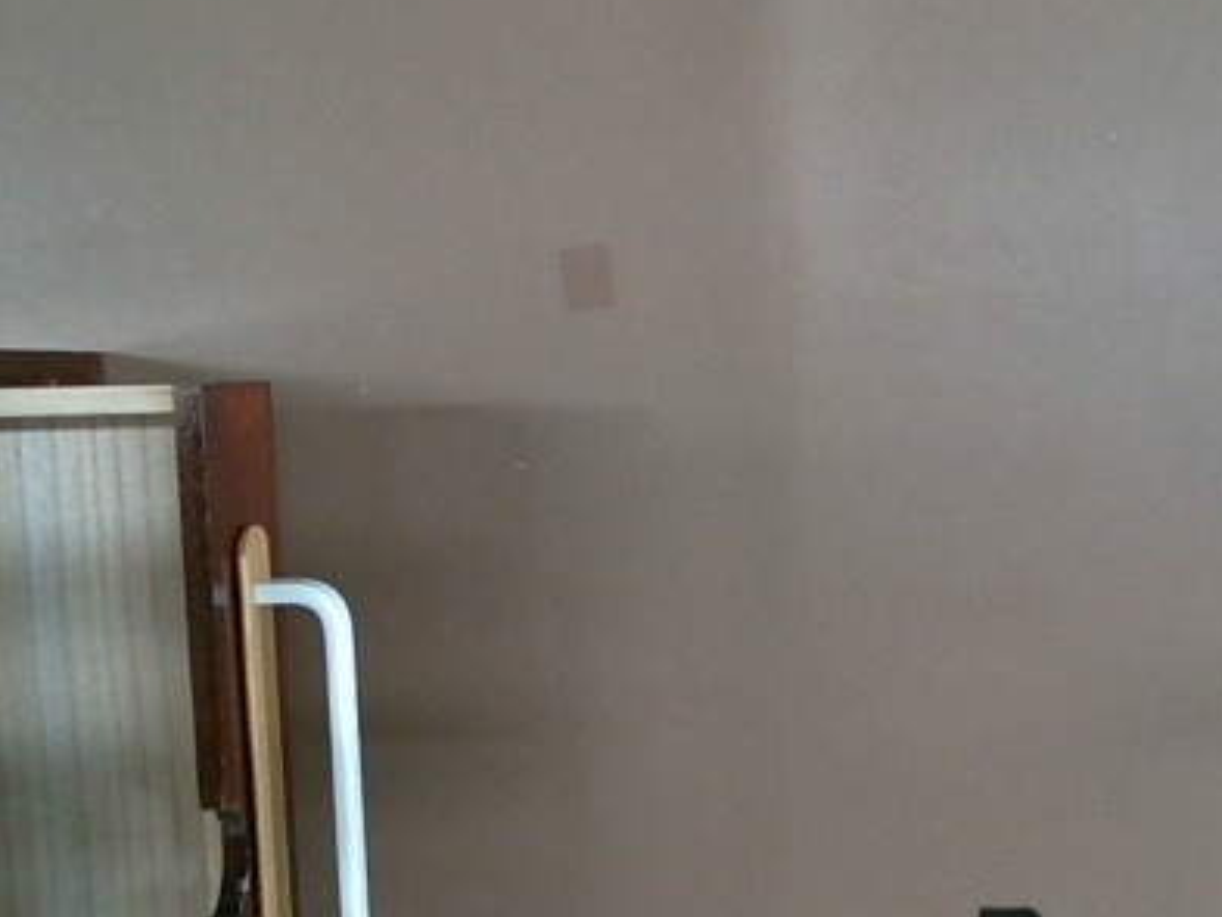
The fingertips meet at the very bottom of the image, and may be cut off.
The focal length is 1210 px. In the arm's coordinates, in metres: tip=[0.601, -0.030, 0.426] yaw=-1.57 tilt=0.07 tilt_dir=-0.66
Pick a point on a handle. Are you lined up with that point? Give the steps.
Handle: at (346, 797)
Going straight down, the gripper lands at: (635, 500)
Offset right in the picture ≈ -0.106 m
Offset up in the picture ≈ -0.087 m
Picture right, in the arm's axes = (cos(yaw), sin(yaw)) = (cos(-1.57), sin(-1.57)) = (0.001, -1.000)
Picture up, in the arm's axes = (-sin(yaw), cos(yaw)) = (1.000, 0.001)
Move = offset right × picture right + offset up × picture up = -0.106 × (0.001, -1.000) + (-0.087) × (1.000, 0.001) = (-0.087, 0.106) m
Target = tip + move = (0.601, -0.030) + (-0.087, 0.106) = (0.514, 0.076) m
Distance to move = √((-0.087)² + 0.106²) = 0.137 m
Lined up (within 0.02 m)? 0.137 ≥ 0.02, so no
